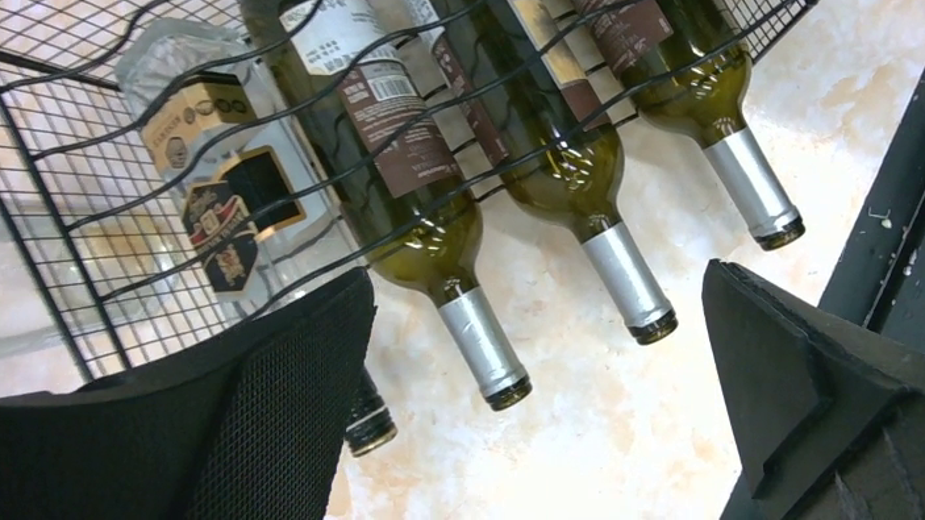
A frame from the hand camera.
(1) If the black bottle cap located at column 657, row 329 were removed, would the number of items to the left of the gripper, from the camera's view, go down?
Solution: no
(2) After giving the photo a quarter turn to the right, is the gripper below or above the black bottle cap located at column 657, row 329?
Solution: above
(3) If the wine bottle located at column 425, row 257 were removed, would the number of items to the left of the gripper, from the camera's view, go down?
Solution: yes
